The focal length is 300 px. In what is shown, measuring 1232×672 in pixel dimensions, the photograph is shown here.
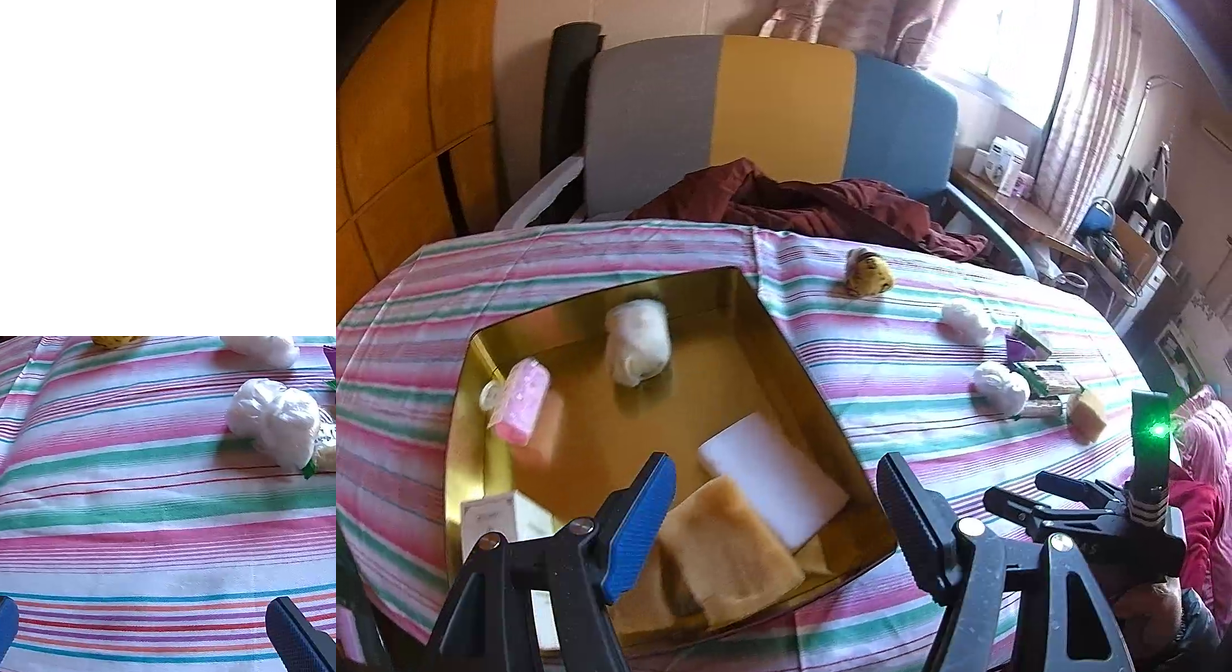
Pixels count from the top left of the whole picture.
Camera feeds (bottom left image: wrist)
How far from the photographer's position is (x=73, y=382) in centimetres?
26.6

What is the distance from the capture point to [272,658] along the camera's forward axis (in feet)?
0.394

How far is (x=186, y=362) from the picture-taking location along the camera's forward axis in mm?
248

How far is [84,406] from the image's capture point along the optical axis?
0.241 meters

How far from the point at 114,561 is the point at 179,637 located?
0.056 m

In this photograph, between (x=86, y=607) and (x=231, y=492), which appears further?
(x=231, y=492)

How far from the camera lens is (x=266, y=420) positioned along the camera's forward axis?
158mm

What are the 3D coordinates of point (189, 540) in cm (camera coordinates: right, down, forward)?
(1.2, 2.0, 16.0)

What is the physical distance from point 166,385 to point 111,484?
0.337ft

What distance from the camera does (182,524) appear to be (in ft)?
0.545

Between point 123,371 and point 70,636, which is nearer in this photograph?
point 70,636

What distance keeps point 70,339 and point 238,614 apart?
1.191 feet

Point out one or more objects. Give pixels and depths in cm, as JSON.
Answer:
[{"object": "plastic wads", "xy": [276, 420], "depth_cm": 15.3}]

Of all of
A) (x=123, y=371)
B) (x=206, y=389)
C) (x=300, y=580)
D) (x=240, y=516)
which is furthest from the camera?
(x=123, y=371)

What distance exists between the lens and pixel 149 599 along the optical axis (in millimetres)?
147

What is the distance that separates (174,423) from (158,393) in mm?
39

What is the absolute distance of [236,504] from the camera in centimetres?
16.7

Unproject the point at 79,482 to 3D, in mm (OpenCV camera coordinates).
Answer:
(-59, -15, 196)
